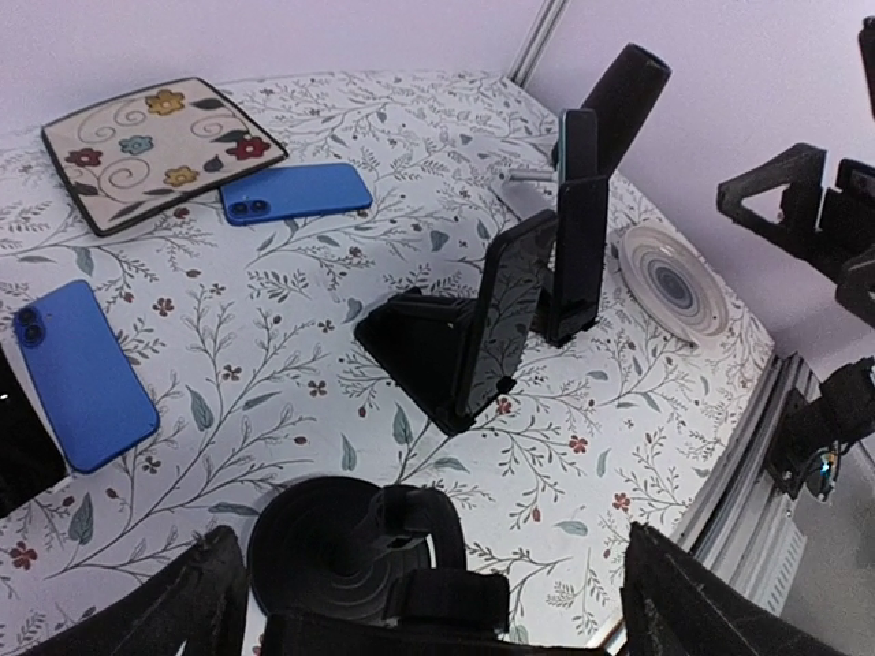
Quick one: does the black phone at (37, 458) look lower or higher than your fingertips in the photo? The black phone at (37, 458) is higher in the photo.
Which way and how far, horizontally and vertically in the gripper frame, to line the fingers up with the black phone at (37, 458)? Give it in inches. Move the gripper 8.9 inches left and 2.6 inches down.
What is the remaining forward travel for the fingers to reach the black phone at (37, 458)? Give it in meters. Close to 0.076 meters.
